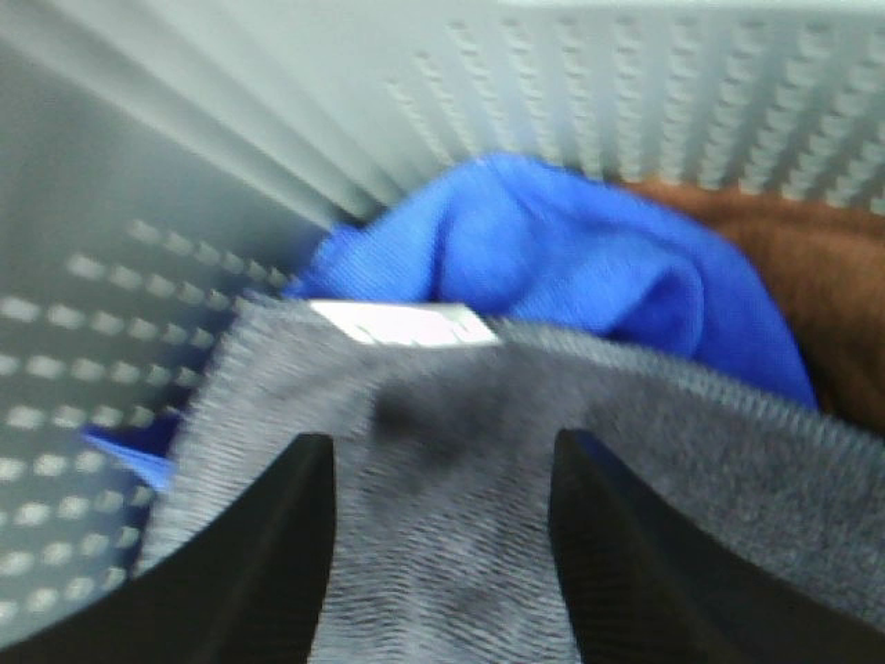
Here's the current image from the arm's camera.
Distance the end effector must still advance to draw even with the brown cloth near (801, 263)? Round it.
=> 6 centimetres forward.
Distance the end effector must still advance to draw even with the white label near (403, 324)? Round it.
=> 4 centimetres forward.
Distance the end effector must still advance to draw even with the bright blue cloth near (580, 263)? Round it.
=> 5 centimetres forward.
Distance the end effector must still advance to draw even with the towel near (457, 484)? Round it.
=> 2 centimetres forward.
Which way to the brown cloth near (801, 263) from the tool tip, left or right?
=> From what I can see, right.
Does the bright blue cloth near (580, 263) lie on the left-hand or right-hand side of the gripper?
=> The answer is right.
